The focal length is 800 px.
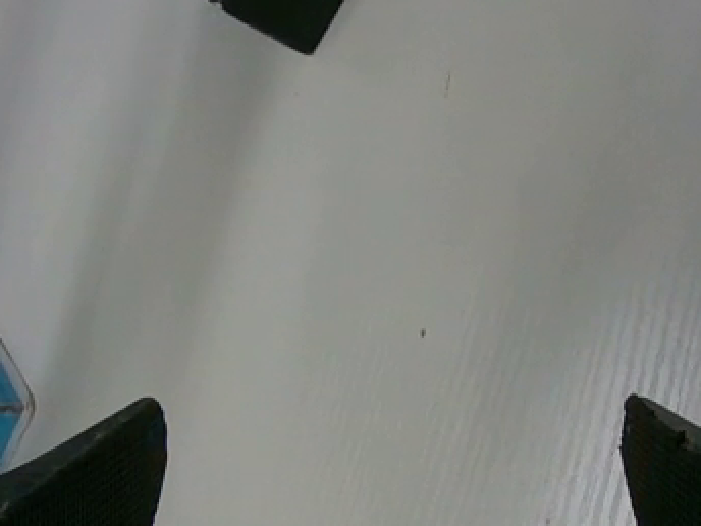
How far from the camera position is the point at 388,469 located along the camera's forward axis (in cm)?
29.9

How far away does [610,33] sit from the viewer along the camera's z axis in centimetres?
26.9

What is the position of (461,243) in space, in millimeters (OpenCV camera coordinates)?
(41, -7, 294)

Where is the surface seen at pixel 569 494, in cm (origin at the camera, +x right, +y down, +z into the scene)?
(7.1, 7.5, 25.0)

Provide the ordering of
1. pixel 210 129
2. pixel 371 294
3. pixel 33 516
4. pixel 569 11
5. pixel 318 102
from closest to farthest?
pixel 33 516 < pixel 569 11 < pixel 371 294 < pixel 318 102 < pixel 210 129

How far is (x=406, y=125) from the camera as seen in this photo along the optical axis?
32.2 centimetres

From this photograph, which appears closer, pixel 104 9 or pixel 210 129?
pixel 210 129

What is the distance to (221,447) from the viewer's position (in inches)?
14.27

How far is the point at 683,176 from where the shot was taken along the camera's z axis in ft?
0.800

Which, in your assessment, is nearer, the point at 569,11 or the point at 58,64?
the point at 569,11

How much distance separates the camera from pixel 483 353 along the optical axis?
28.0 centimetres

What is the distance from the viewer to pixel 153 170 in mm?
433

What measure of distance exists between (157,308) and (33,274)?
0.131 metres

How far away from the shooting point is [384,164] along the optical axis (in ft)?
1.070

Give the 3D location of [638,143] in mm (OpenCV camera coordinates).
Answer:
(94, -39, 255)

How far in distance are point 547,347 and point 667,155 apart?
73 millimetres

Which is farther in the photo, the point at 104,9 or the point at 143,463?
the point at 104,9

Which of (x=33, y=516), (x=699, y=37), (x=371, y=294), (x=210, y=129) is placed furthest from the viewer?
(x=210, y=129)

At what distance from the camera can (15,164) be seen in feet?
1.761

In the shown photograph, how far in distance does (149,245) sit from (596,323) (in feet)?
0.825

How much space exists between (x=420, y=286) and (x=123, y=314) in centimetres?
19.5

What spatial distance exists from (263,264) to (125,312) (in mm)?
107

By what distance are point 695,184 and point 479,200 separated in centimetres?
7.9
